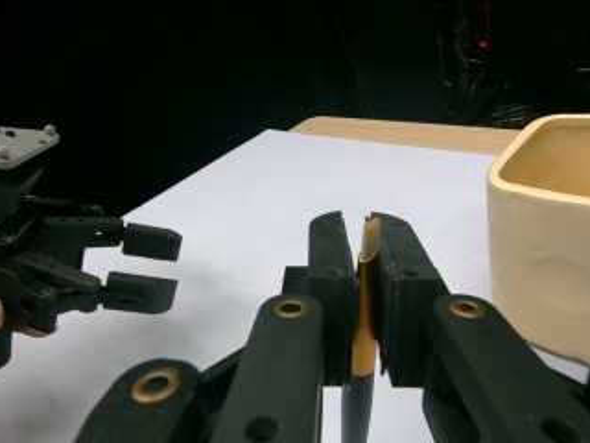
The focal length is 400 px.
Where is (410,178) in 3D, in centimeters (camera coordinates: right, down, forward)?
(12.4, -4.6, 42.2)

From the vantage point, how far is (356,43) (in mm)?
1519

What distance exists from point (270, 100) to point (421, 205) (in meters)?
1.34

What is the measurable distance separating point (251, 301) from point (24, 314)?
159 mm

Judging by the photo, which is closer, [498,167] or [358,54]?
[498,167]

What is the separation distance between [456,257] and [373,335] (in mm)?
243

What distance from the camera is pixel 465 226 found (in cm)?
33.3

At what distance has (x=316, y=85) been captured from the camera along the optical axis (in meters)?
1.62

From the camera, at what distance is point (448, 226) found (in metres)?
0.34

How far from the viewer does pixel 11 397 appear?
0.33 metres

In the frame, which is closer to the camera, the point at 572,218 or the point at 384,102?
the point at 572,218

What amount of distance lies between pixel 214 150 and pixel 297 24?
57.9 centimetres

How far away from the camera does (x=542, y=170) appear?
0.737 feet

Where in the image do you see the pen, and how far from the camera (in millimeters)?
(360, 347), 89 millimeters

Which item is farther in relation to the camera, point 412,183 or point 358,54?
point 358,54

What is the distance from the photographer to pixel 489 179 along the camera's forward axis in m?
0.19

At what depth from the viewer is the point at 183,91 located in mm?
1298

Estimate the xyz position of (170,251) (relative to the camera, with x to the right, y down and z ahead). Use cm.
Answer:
(-9.2, 2.3, 30.4)
